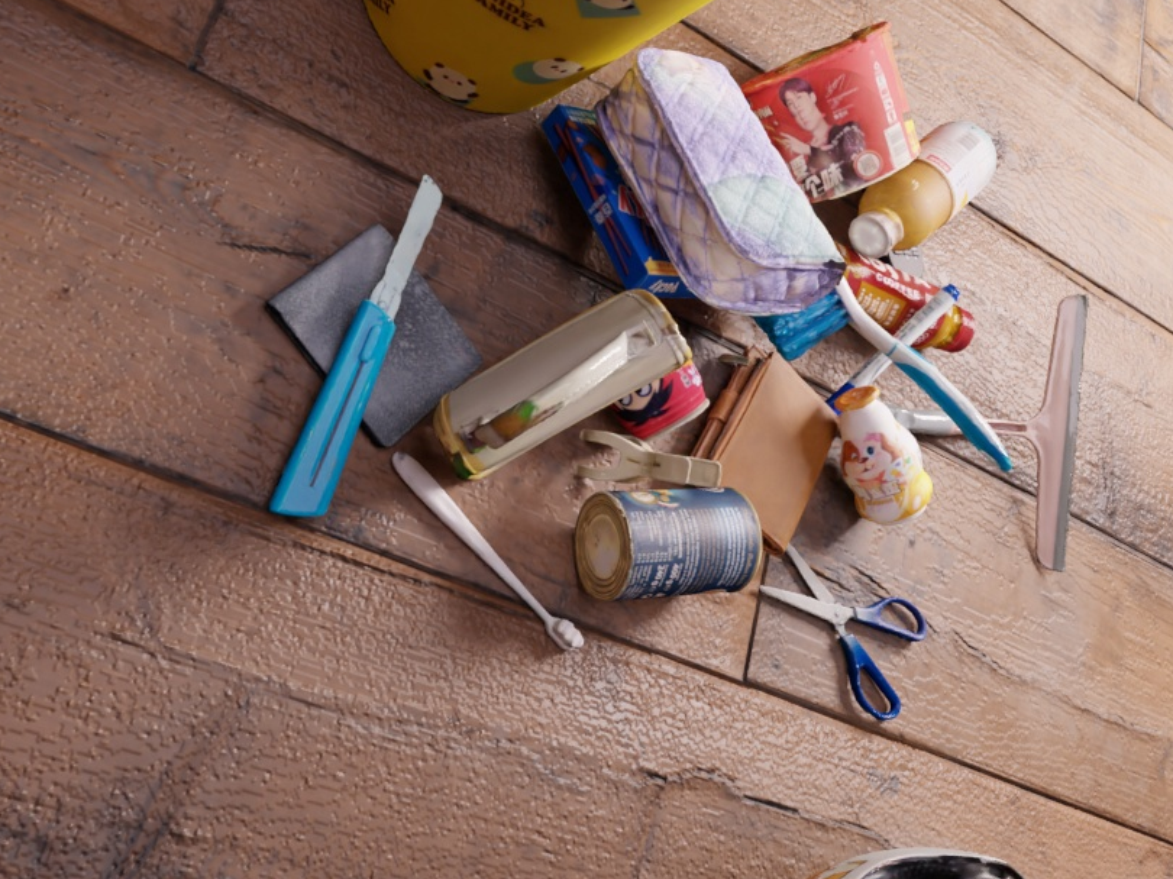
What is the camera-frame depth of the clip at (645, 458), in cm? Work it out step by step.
Edges: (576, 467), (721, 480)
Actual size parallel to the image plane ≈ 9.9 cm
Size in the image = √((721 - 576)² + (480 - 467)²) = 146 px
Focal length ≈ 1330 px
Depth = focal length × actual size / size in the image = 1330 × 9.9 / 146 = 90.2 cm
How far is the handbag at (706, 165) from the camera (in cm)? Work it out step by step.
Edges: (637, 52), (795, 311)
Actual size parallel to the image plane ≈ 21.5 cm
Size in the image = √((795 - 637)² + (311 - 52)²) = 303 px
Depth = focal length × actual size / size in the image = 1330 × 21.5 / 303 = 94.4 cm
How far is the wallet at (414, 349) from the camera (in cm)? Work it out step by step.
Edges: (322, 262), (435, 406)
Actual size parallel to the image plane ≈ 11.9 cm
Size in the image = √((435 - 322)² + (406 - 262)²) = 183 px
Depth = focal length × actual size / size in the image = 1330 × 11.9 / 183 = 86.5 cm
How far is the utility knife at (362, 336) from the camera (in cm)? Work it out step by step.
Edges: (435, 184), (293, 517)
Actual size parallel to the image plane ≈ 22.8 cm
Size in the image = √((435 - 293)² + (517 - 184)²) = 362 px
Depth = focal length × actual size / size in the image = 1330 × 22.8 / 362 = 83.8 cm
